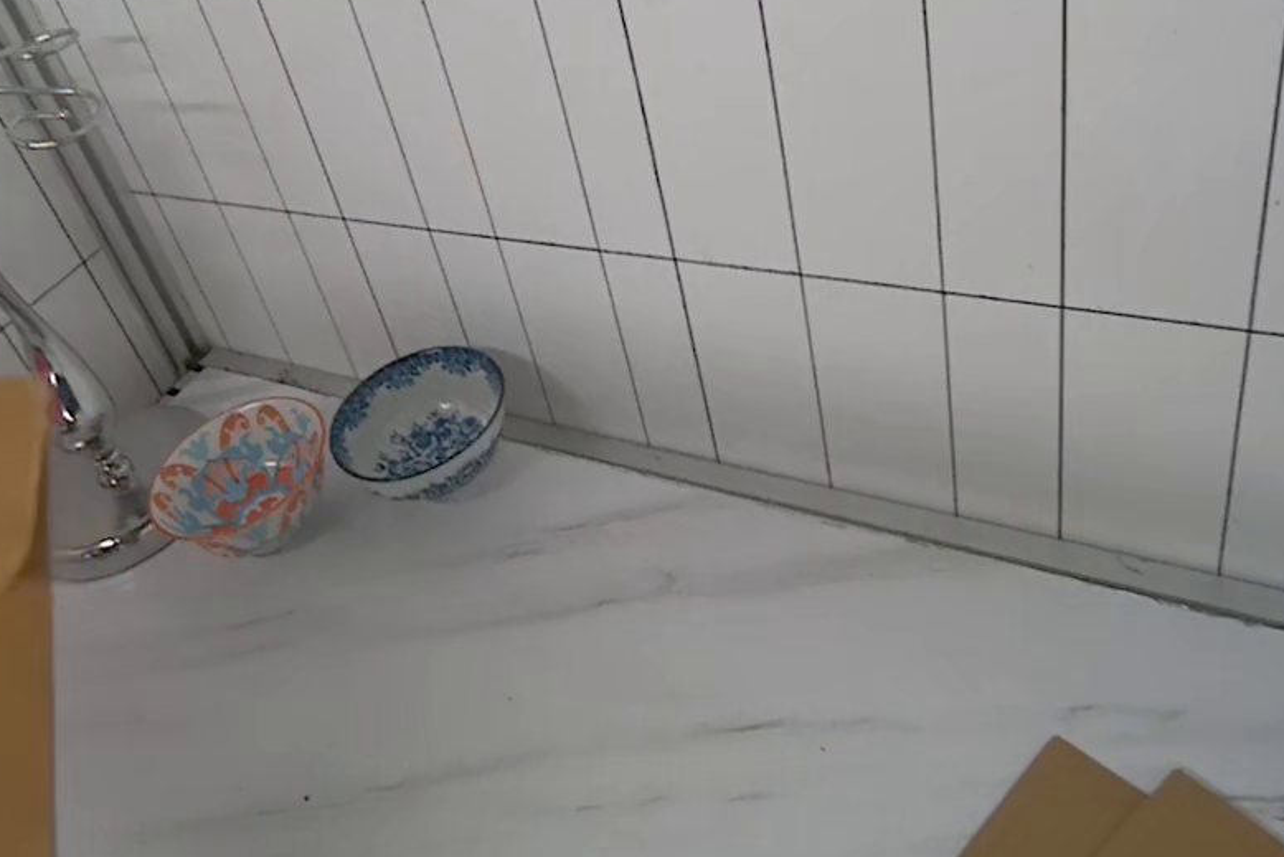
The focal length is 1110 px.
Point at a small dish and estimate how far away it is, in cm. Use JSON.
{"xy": [415, 425], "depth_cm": 77.1}
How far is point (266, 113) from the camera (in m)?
0.749
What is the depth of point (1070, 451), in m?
0.550
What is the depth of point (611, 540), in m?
0.681
